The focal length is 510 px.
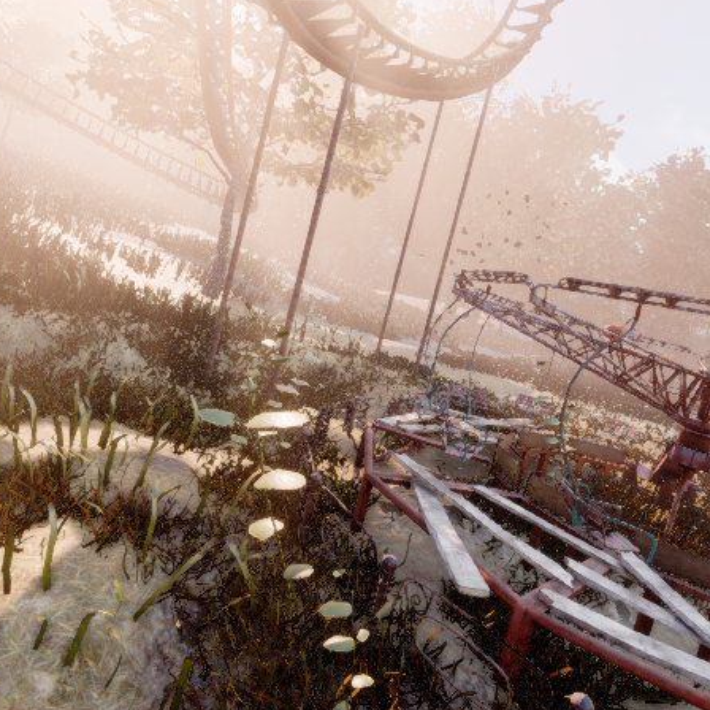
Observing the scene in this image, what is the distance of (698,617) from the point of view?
5.25 meters

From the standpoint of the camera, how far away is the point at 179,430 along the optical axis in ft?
32.4

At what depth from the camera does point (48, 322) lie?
12913mm

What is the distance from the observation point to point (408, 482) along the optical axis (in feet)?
25.3

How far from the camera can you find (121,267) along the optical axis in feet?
81.4

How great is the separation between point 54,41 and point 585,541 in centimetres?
5879

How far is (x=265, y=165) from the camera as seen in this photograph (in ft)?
97.9

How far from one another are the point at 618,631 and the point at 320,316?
30783mm

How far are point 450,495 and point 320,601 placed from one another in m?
2.32

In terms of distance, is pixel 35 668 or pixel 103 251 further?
pixel 103 251

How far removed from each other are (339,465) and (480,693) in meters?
6.58

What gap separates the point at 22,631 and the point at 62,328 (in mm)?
9985

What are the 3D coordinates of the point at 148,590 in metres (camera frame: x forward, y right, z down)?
(5.41, -2.09, 2.39)

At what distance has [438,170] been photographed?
6067cm

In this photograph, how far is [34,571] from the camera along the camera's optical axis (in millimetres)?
5330

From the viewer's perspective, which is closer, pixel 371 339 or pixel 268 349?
pixel 268 349

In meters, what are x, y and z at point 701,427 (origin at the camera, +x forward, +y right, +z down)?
(8.47, 5.99, 1.23)

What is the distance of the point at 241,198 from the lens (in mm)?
34935

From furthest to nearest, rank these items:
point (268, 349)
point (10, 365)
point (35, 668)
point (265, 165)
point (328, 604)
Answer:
point (265, 165), point (268, 349), point (10, 365), point (35, 668), point (328, 604)

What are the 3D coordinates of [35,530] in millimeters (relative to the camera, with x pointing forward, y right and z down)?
(5958, -3542, 1941)

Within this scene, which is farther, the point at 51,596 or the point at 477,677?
the point at 51,596

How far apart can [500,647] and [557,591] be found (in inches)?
32.7

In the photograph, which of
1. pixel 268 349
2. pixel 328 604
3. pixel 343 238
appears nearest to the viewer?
pixel 328 604
